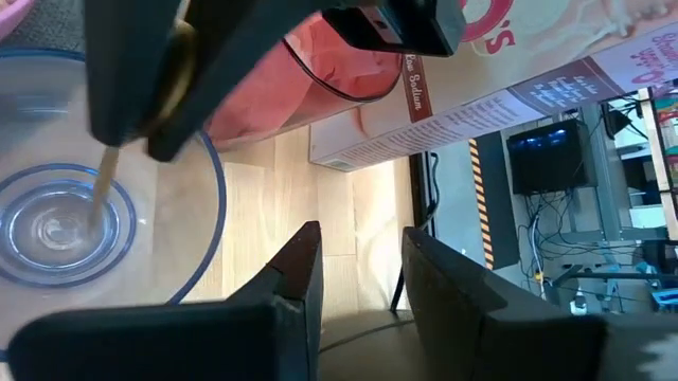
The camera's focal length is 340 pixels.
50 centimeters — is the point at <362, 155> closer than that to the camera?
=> yes
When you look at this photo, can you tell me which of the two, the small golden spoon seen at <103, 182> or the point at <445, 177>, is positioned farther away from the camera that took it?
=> the point at <445, 177>
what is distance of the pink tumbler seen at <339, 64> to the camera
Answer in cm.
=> 21.8 centimeters
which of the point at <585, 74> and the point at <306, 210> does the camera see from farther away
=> the point at <306, 210>
